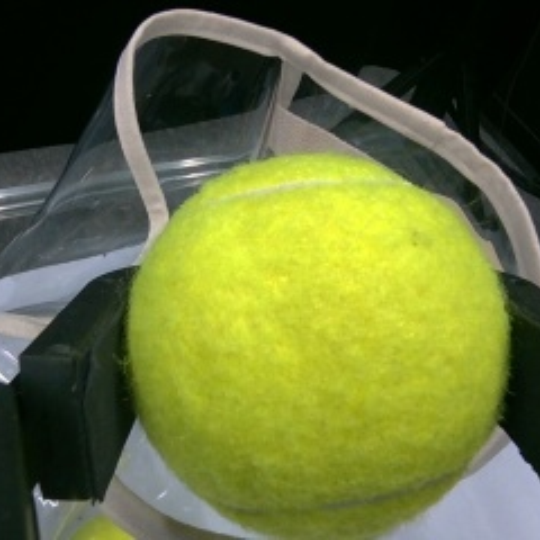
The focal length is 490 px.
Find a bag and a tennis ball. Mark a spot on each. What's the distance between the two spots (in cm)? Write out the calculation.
Bag: pixel (259, 88), depth ≈ 23.2 cm
Tennis ball: pixel (316, 318), depth ≈ 6.6 cm
Difference across the image ≈ 9.3 cm
Depth difference = 23.2 - 6.6 = 16.6 cm
Distance = sqrt(difference across the image^2 + depth difference^2) = sqrt(9.3^2 + 16.6^2) = 19.0 cm
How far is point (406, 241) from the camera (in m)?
0.07
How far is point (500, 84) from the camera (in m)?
1.29
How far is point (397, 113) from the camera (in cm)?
20.4
